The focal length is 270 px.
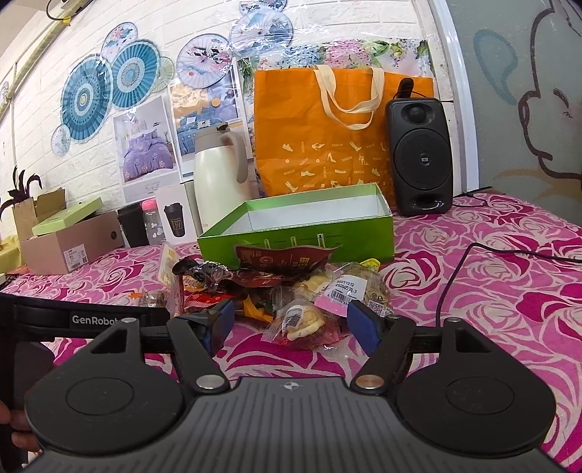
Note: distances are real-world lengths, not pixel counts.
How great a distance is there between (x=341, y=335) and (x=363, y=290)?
4.4 cm

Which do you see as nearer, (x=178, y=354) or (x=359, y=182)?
(x=178, y=354)

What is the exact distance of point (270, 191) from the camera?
0.561 metres

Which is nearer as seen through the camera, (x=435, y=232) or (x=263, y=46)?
(x=435, y=232)

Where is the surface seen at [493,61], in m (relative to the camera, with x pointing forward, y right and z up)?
(0.442, 0.519, 0.453)

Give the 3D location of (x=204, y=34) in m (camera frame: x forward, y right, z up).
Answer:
(0.535, -0.230, 0.525)

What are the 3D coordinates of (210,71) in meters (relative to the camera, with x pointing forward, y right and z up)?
(0.566, -0.206, 0.413)

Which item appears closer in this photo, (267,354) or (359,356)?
(359,356)

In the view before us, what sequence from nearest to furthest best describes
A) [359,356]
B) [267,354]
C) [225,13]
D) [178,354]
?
[178,354] → [359,356] → [267,354] → [225,13]

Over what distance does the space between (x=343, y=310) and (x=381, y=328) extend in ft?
0.405

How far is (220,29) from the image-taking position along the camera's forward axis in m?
0.529

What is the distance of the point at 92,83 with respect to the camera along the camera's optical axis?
59.7 cm

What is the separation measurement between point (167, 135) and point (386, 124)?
1.771 feet

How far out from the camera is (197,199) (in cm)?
57.3

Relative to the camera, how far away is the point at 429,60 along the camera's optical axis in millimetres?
486

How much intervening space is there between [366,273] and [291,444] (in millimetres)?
220

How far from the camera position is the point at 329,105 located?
0.479 meters

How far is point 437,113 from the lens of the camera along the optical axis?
410 mm

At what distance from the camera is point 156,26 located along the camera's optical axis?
1.742ft

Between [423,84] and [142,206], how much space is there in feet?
2.481

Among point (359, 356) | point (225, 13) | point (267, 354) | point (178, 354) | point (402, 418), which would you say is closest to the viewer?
point (402, 418)

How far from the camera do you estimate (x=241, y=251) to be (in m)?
0.278

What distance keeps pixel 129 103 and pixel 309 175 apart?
0.568 metres
